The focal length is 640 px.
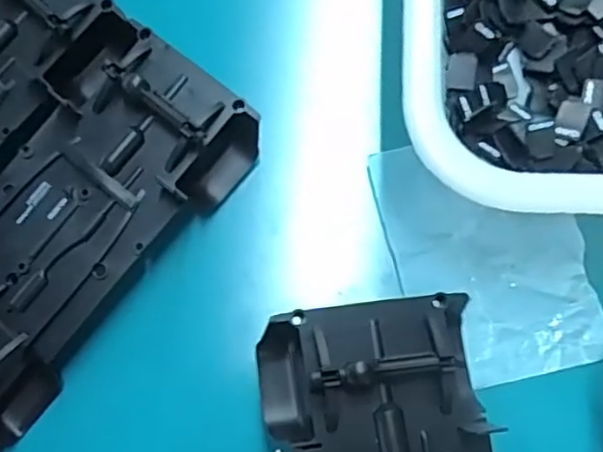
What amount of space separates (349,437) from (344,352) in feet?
0.09

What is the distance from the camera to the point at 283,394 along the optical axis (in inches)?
8.92

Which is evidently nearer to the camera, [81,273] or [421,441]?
[421,441]

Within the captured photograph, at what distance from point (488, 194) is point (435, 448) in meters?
0.09

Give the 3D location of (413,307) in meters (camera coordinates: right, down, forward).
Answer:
(0.039, 0.029, 0.228)

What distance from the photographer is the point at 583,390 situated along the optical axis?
0.25 meters

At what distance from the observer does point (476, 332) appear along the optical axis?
257mm

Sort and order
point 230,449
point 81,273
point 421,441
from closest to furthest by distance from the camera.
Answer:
point 421,441
point 81,273
point 230,449

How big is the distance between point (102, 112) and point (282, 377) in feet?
0.42

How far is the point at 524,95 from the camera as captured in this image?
0.28 meters

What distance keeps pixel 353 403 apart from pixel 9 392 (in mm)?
136

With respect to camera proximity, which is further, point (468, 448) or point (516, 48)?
point (516, 48)

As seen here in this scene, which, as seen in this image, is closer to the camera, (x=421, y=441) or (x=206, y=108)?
(x=421, y=441)

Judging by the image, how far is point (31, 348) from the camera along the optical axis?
0.24 metres

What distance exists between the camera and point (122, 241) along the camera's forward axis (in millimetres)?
245

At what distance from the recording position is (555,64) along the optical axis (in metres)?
0.27

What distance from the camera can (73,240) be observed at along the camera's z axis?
0.805ft

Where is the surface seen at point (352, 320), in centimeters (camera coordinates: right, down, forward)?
(1.7, 3.3, 22.1)

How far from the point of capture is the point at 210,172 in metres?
0.27

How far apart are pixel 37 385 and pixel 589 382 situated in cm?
21.8

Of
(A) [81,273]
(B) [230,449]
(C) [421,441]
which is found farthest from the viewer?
(B) [230,449]

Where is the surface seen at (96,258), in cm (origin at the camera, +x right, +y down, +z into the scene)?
(-8.0, 1.3, 24.3)
